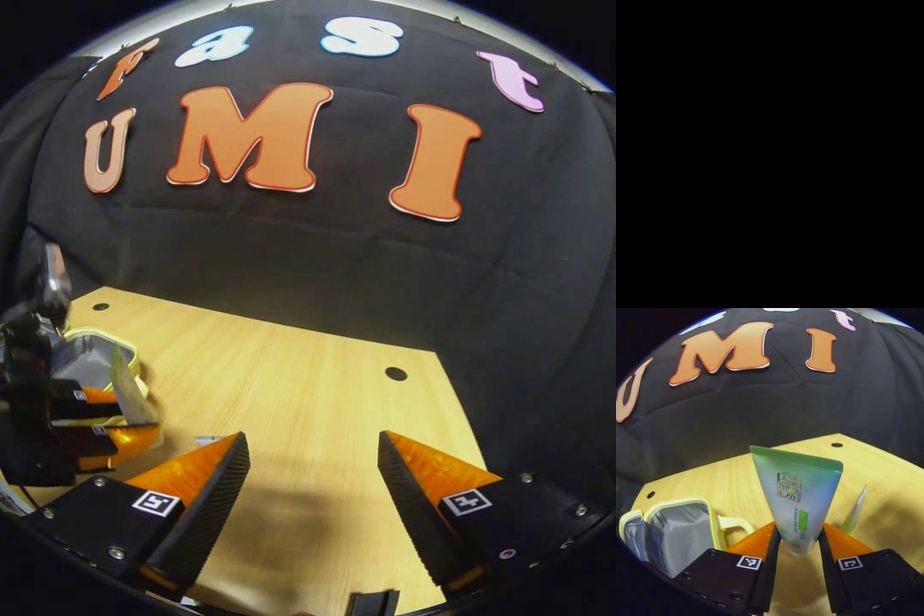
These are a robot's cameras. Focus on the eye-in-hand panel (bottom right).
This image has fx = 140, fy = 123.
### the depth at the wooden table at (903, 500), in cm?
19.8 centimeters

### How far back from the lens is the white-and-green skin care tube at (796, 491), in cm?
7.4 centimeters

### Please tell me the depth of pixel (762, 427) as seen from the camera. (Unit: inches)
21.5 inches

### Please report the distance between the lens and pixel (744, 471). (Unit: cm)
48.4 centimeters

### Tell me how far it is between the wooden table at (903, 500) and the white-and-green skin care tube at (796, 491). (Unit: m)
0.337 meters

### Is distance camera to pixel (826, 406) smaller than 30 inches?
yes

